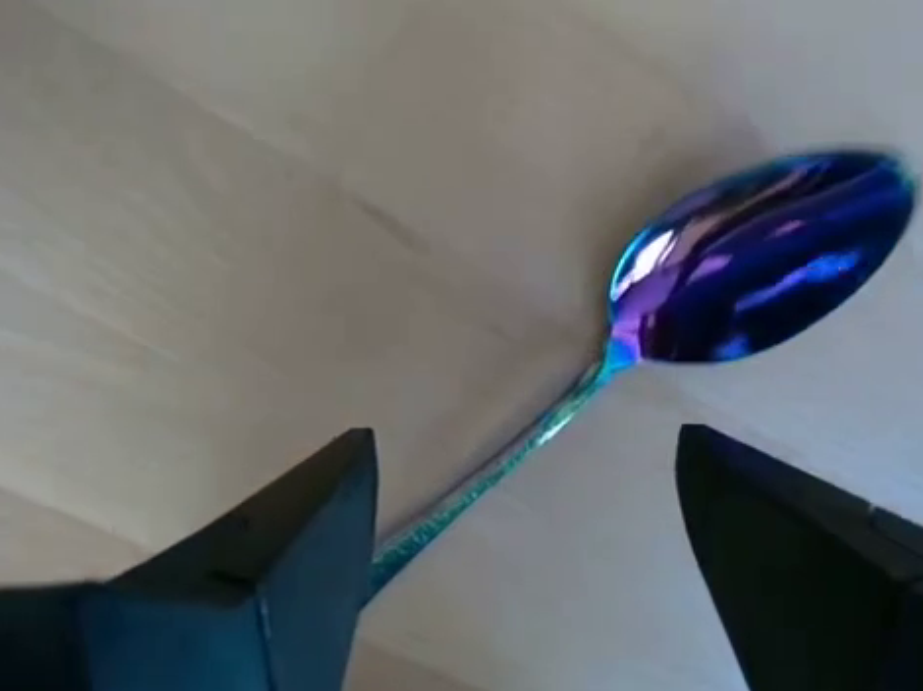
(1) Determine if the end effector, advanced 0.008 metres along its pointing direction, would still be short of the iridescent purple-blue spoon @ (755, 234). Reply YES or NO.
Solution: YES
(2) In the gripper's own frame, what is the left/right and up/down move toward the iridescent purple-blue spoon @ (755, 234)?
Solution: right 4.3 centimetres; up 3.5 centimetres
